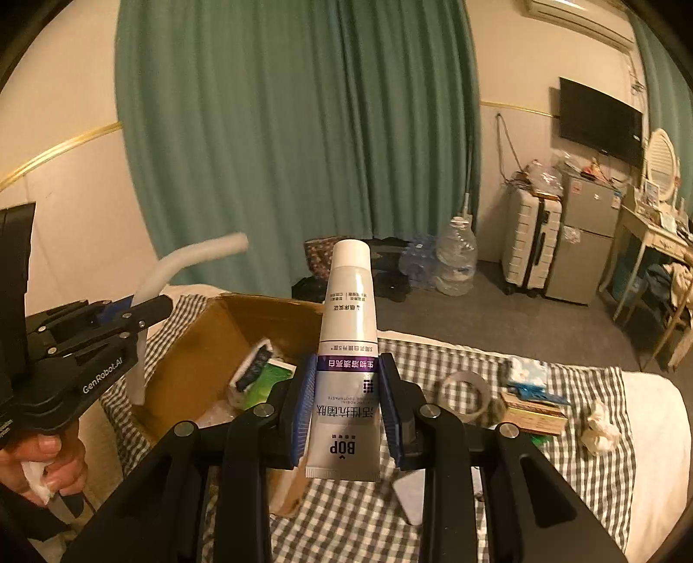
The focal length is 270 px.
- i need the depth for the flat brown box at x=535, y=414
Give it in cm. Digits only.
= 24.4
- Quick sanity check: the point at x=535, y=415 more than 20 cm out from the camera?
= yep
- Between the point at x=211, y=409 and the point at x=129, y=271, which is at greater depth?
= point at x=129, y=271
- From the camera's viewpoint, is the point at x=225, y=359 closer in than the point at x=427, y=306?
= yep
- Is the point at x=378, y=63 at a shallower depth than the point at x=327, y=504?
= nope
